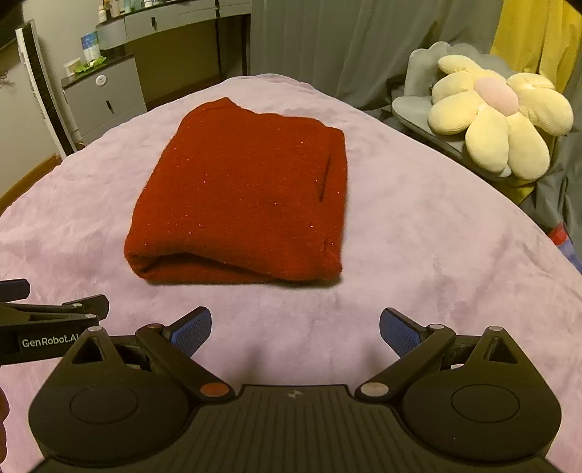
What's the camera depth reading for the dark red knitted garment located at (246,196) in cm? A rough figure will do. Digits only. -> 26
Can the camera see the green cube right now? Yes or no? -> no
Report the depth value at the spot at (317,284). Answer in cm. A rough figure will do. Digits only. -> 28
